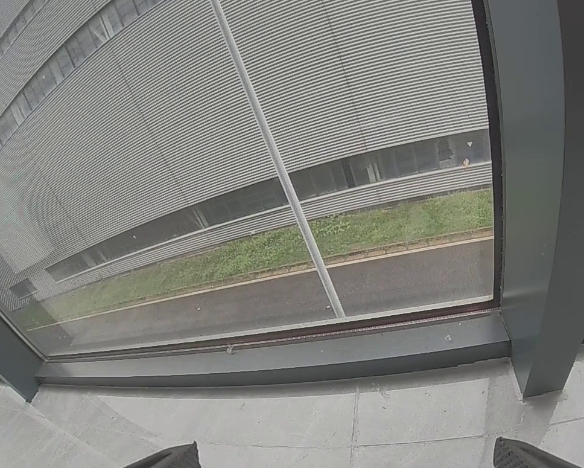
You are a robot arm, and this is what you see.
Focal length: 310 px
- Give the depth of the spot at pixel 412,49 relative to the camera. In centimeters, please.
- 30.0 cm
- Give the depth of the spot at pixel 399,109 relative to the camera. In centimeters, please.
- 33.4 cm
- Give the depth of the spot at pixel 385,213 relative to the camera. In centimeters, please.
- 40.4 cm
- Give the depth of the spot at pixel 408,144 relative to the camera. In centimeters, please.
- 35.1 cm
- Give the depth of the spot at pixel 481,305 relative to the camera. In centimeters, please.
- 43.9 cm
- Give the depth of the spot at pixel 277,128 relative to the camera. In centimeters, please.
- 37.9 cm
